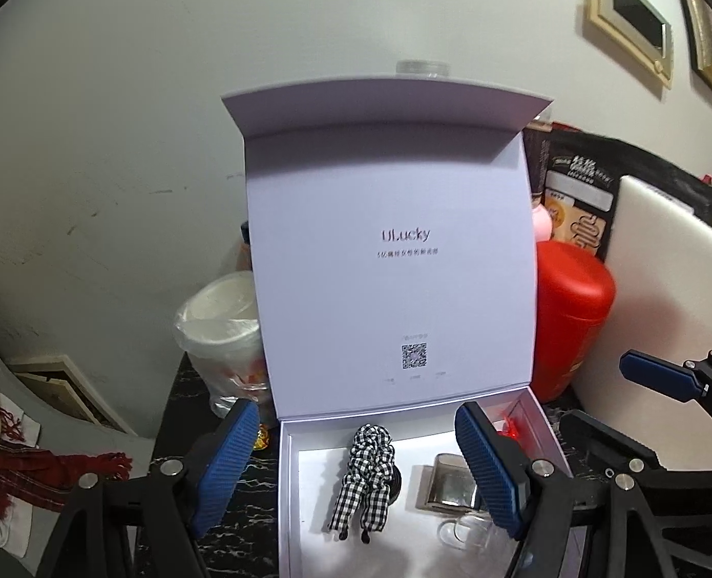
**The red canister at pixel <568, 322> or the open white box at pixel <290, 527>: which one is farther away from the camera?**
the red canister

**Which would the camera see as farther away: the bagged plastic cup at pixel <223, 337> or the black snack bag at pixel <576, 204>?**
the black snack bag

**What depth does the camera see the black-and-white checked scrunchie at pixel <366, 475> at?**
20.4 centimeters

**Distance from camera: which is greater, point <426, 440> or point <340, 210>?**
point <426, 440>

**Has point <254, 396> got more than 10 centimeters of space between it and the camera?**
yep

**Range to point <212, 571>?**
16.2 centimeters

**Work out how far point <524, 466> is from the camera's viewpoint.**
6.9 centimeters

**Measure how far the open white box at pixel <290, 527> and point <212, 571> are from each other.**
9.7 centimeters

